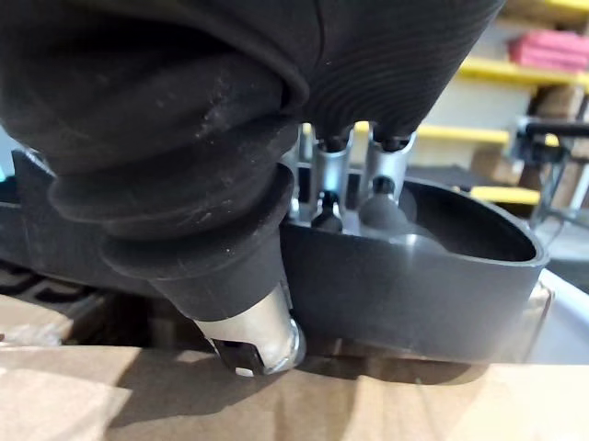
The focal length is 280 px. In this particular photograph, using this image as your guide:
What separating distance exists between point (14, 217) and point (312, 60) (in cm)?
16.5

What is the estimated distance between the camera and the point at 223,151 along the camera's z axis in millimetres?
52

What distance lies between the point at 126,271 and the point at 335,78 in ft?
0.225

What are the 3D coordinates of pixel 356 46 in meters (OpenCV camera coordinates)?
(0.015, -0.040, 0.059)

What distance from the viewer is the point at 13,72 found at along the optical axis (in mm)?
38

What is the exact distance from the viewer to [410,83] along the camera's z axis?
0.230 feet

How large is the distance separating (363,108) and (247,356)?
0.091 meters

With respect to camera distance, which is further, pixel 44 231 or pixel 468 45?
pixel 44 231

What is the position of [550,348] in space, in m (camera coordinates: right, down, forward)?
(0.141, 0.062, 0.147)

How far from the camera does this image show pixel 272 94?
0.181 ft

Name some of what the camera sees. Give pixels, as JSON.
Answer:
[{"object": "black housing", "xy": [442, 277]}]

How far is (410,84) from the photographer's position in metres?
0.071

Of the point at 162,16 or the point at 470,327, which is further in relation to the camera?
the point at 470,327

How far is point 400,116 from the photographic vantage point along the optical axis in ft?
0.277

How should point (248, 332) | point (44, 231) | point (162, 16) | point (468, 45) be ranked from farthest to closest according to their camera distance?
point (44, 231)
point (248, 332)
point (468, 45)
point (162, 16)

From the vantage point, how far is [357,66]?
2.56 inches

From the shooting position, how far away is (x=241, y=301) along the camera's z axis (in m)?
0.079

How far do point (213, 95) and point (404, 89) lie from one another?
0.171ft
